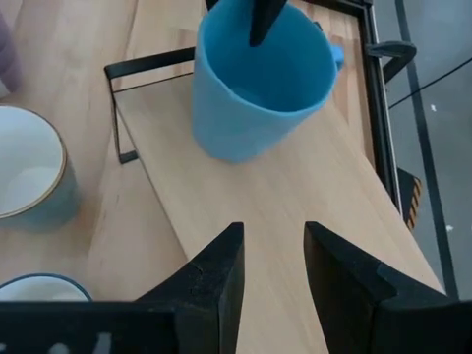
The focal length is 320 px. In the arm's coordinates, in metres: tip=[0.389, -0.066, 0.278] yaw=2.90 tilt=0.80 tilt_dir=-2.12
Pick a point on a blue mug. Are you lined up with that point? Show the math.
Blue mug: at (260, 88)
Going straight down, the gripper lands at: (182, 287)
Error right in the image ≈ 0.033 m
Error up in the image ≈ 0.148 m
Image right, in the arm's axes = (cos(yaw), sin(yaw)) = (cos(2.90), sin(2.90)) = (-0.971, 0.239)
Image up, in the arm's axes = (-sin(yaw), cos(yaw)) = (-0.239, -0.971)
Move = error right · image right + error up · image up = 0.033 · (-0.971, 0.239) + 0.148 · (-0.239, -0.971) = (-0.067, -0.136) m
New position = tip + move = (0.389, -0.066) + (-0.067, -0.136) = (0.322, -0.202) m
Length of the move = √((-0.067)² + (-0.136)²) = 0.152 m
Lined up (within 0.02 m)? 0.152 ≥ 0.02, so no
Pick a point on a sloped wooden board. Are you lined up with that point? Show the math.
Sloped wooden board: at (278, 187)
Going straight down, the gripper lands at: (182, 287)
Error right in the image ≈ 0.060 m
Error up in the image ≈ 0.075 m
Image right, in the arm's axes = (cos(yaw), sin(yaw)) = (cos(2.90), sin(2.90)) = (-0.971, 0.239)
Image up, in the arm's axes = (-sin(yaw), cos(yaw)) = (-0.239, -0.971)
Move = error right · image right + error up · image up = 0.060 · (-0.971, 0.239) + 0.075 · (-0.239, -0.971) = (-0.076, -0.058) m
New position = tip + move = (0.389, -0.066) + (-0.076, -0.058) = (0.313, -0.124) m
Length of the move = √((-0.076)² + (-0.058)²) = 0.096 m
Lined up (within 0.02 m)? 0.096 ≥ 0.02, so no
